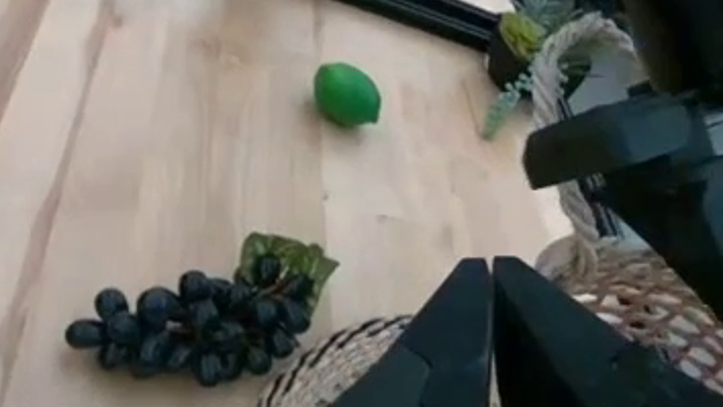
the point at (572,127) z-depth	214 mm
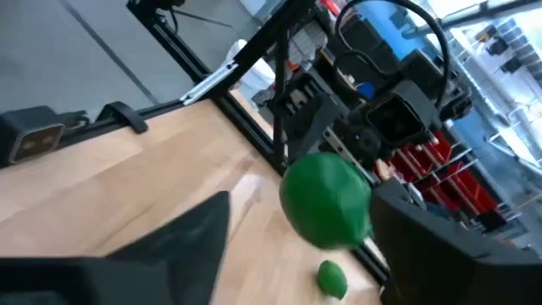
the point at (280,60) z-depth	579 mm
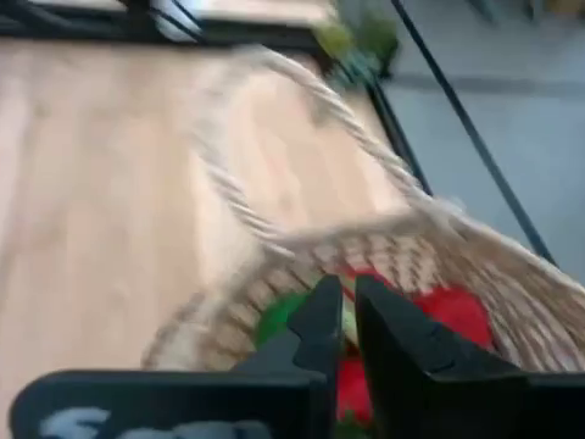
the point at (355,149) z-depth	580 mm
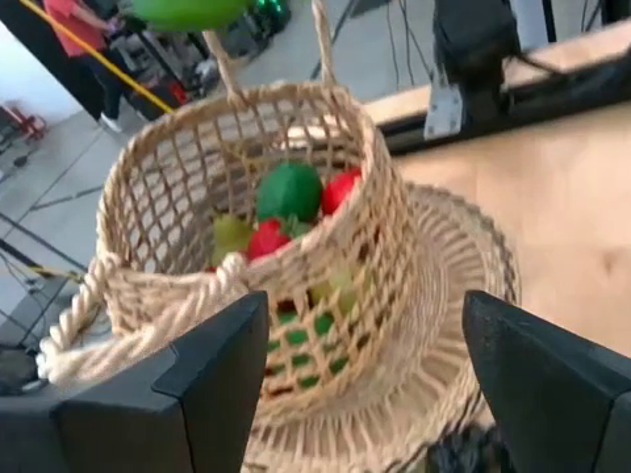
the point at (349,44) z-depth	3264 mm
